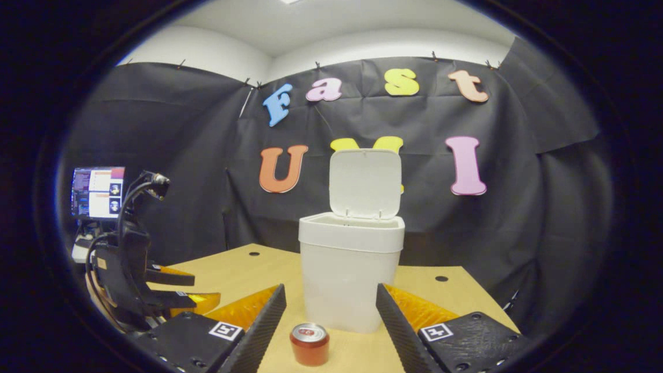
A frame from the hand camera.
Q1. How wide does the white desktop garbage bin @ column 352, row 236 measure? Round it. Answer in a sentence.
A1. Side to side, the width of the white desktop garbage bin @ column 352, row 236 is about 18 centimetres.

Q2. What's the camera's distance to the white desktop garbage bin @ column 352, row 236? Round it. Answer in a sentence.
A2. The range from the camera to the white desktop garbage bin @ column 352, row 236 is 29 centimetres.

